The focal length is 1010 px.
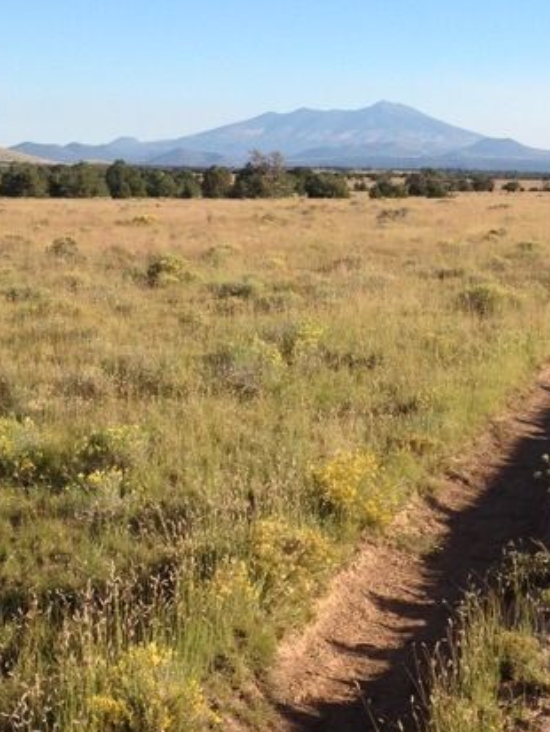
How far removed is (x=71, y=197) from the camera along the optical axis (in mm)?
74864

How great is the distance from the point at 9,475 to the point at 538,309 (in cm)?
1335

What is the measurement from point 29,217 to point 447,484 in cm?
4269

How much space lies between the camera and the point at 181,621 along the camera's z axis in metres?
6.75

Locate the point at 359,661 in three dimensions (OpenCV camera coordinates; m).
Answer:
(0.61, 2.11, 7.18)

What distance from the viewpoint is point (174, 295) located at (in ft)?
74.7

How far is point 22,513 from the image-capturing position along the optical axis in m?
9.12

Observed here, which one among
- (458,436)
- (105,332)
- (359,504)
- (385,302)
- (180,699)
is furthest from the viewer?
(385,302)

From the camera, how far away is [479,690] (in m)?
5.93

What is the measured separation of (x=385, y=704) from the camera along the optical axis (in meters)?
6.54

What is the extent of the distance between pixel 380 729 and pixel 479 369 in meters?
8.88

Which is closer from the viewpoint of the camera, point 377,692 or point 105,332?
point 377,692

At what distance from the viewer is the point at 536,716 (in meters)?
5.74

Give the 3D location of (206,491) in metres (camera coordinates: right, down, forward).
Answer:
(-0.58, 1.12, 9.09)

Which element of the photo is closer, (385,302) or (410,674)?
(410,674)

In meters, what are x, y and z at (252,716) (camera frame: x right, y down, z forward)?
(-0.12, 2.17, 6.30)

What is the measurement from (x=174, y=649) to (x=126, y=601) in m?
0.71

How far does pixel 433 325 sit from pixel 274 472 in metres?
8.89

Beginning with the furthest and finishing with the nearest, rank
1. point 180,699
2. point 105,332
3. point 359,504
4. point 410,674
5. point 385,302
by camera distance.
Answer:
point 385,302 > point 105,332 > point 359,504 > point 410,674 > point 180,699

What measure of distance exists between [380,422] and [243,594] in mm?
4967

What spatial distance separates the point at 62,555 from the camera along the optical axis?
820 cm

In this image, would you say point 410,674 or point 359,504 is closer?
point 410,674

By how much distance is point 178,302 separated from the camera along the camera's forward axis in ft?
70.9
